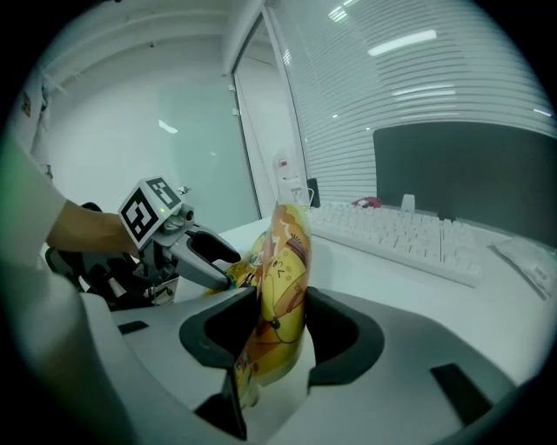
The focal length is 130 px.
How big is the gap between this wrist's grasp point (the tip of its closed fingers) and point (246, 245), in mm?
233

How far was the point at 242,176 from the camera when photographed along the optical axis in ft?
4.757

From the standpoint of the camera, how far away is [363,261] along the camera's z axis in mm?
188

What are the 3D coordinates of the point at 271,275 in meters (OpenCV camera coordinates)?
(-0.007, 0.041, 0.095)

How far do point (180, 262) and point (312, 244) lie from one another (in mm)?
237

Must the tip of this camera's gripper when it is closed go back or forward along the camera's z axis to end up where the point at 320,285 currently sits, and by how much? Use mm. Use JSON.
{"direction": "forward", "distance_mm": 58}

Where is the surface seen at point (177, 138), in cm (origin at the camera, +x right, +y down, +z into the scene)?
(-110.3, -90.4, 105.0)

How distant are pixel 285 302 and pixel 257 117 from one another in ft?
6.766

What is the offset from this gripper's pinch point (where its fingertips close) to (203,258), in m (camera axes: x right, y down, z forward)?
(-0.105, -0.001, 0.063)

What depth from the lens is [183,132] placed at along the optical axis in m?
1.052

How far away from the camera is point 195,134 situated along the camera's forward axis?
3.642 ft

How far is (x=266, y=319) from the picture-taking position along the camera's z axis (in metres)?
0.084

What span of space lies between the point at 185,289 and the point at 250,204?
1460 mm

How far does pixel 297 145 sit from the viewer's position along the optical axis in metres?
0.649

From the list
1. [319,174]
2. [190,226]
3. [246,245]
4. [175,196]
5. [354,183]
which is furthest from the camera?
[319,174]

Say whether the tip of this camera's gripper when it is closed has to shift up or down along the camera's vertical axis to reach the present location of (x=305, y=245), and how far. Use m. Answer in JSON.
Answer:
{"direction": "up", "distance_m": 0.034}

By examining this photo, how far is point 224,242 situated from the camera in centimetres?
24.7

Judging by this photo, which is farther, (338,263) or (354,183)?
(354,183)

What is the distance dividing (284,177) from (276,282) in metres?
1.930

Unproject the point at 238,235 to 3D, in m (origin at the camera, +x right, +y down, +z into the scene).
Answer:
(-0.137, 0.041, 0.409)

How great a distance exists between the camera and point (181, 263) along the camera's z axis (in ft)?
0.483

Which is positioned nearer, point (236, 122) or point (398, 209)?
point (398, 209)

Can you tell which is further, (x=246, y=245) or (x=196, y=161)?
(x=196, y=161)

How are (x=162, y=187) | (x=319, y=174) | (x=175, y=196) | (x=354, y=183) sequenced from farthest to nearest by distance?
(x=319, y=174), (x=354, y=183), (x=175, y=196), (x=162, y=187)

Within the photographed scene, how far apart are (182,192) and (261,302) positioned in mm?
1600

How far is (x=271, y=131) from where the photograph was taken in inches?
63.85

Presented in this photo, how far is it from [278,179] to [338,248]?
1.819 meters
